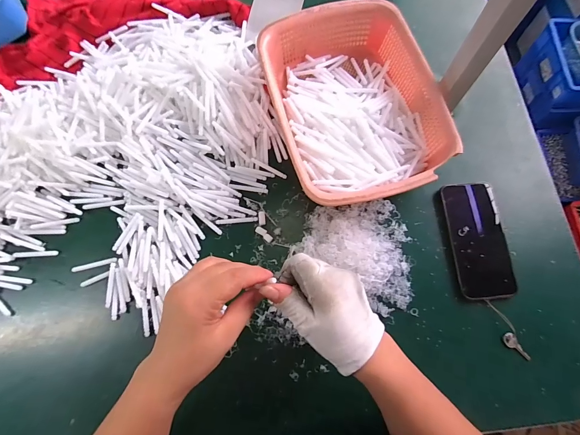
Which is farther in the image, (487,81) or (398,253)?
(487,81)

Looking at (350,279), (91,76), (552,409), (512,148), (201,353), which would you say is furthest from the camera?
(91,76)

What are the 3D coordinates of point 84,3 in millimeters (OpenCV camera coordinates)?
(-340, -358, 535)

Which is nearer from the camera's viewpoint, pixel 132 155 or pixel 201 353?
pixel 201 353

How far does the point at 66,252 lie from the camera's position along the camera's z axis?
448 mm

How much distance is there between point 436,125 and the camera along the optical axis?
1.317 ft

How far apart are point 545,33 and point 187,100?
1246mm

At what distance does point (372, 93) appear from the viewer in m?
0.46

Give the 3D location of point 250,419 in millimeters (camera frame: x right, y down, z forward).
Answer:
(-46, 245, 373)

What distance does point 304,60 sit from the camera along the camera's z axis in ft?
1.61

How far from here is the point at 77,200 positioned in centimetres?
46.6

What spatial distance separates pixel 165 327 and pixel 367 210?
28.6 cm

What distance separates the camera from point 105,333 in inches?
16.15

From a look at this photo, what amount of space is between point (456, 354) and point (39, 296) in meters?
0.55

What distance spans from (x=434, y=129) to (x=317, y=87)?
0.606 feet

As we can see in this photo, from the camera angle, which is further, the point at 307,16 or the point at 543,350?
the point at 307,16

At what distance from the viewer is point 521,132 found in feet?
1.44

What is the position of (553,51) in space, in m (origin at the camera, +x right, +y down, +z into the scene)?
(0.876, -0.550, 0.942)

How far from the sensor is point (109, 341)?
40.8 centimetres

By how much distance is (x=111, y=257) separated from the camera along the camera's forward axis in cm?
43.1

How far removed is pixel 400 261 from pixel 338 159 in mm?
163

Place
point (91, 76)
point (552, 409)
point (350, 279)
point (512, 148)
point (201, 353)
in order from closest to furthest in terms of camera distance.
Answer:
point (201, 353) → point (350, 279) → point (552, 409) → point (512, 148) → point (91, 76)

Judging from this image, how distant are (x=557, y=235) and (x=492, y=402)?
0.24m
